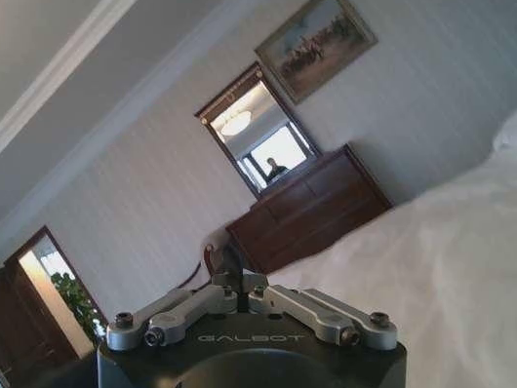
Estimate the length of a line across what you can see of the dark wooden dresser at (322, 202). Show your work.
True span ≈ 113.6 cm
Edges: (244, 253), (368, 173)
Span in pixels = √((368 − 244)² + (253 − 173)²) = 148 px
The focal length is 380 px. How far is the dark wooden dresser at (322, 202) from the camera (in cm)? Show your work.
Distance from the camera = focal length × true span ÷ span in pixels = 380 × 113.6 ÷ 148 = 291.7 cm
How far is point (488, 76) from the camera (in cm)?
275.8
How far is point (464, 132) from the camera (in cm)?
286.3
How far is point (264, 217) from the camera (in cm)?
304.1
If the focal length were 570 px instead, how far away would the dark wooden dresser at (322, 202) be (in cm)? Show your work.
Distance from the camera = focal length × true span ÷ span in pixels = 570 × 113.6 ÷ 148 = 437.5 cm
